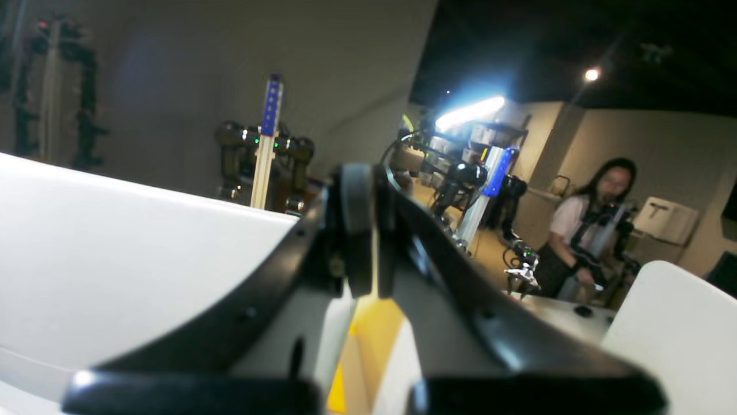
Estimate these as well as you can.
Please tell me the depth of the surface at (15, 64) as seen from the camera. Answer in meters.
1.14
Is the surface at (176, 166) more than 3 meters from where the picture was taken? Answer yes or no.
no
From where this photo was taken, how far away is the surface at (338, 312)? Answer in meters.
0.55
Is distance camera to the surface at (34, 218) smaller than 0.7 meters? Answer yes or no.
yes
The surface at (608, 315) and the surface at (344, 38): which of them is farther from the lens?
surface at (344, 38)
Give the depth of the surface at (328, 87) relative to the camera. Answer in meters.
2.40
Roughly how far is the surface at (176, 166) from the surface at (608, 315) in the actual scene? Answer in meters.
2.96
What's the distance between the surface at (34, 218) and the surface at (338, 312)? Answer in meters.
0.48
